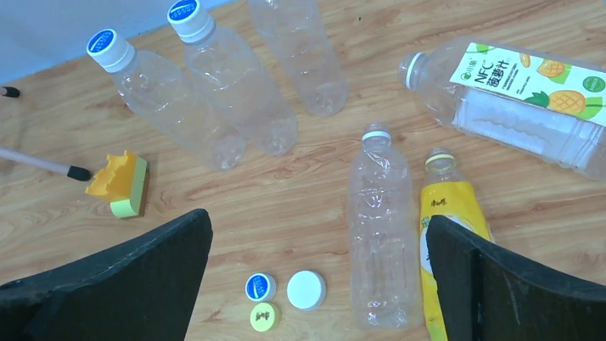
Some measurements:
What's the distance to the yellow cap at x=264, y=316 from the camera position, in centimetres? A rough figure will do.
Approximately 38 cm.
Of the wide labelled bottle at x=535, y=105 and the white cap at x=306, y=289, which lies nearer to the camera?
Looks like the wide labelled bottle.
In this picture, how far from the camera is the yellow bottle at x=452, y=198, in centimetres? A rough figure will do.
Depth: 34 cm.
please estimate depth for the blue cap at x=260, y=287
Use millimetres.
387 mm from the camera.
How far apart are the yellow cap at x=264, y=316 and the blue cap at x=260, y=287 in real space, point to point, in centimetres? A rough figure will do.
It's about 3 cm.
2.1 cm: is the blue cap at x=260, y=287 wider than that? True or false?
True.
